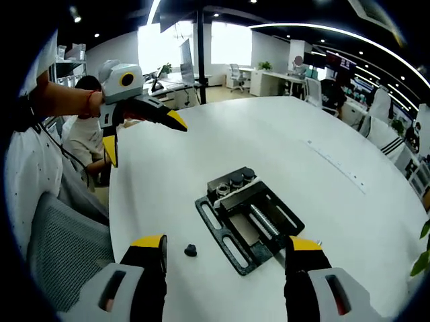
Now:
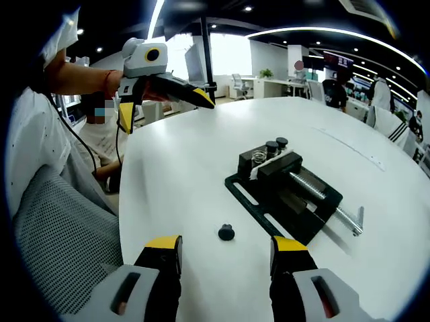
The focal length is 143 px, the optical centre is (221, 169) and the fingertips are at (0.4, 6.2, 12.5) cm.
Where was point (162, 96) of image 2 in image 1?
[141, 116]
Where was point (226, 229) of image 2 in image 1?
[190, 249]
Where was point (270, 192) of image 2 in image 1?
[229, 222]
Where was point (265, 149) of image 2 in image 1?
[229, 181]
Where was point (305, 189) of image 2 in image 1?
[261, 223]
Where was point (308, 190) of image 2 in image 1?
[264, 224]
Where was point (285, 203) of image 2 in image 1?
[240, 234]
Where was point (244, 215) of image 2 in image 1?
[208, 236]
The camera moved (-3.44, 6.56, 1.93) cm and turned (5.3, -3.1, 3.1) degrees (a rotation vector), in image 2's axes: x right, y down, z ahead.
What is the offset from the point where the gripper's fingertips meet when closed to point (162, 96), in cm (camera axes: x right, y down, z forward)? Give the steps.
Match in image 1: (141, 116)
Lens distortion: too large to triangulate
Depth by eye ≈ 23.7 cm
Right of the camera ≈ -11.5 cm
Down from the camera ≈ -14.2 cm
From the fingertips = (right, down, depth) - fingertips = (-11.5, -14.2, 23.7) - (0.4, 6.2, 12.5) = (-11.9, -20.4, 11.2) cm
Between the fingers? no
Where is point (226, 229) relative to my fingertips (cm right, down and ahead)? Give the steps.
Match in image 1: (190, 249)
Lens distortion: too large to triangulate
Depth by eye ≈ 14.6 cm
Right of the camera ≈ 0.5 cm
Down from the camera ≈ 6.6 cm
From the fingertips = (right, down, depth) - fingertips = (0.5, 6.6, 14.6) - (0.4, 6.2, 12.5) = (0.1, 0.4, 2.1) cm
Between the fingers? no
